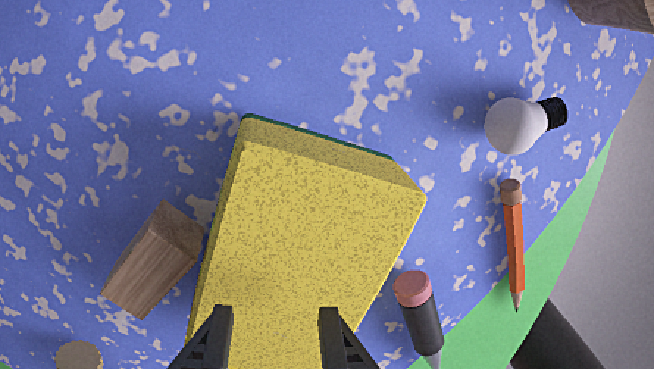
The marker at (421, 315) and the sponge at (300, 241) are 9 centimeters apart.
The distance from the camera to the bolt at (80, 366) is 15 centimeters.
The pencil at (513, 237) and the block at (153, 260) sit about 17 centimeters from each other.
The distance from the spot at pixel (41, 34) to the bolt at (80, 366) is 17 centimeters.
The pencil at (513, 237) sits 17 centimeters from the camera.
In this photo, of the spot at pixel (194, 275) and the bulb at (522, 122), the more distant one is the spot at pixel (194, 275).
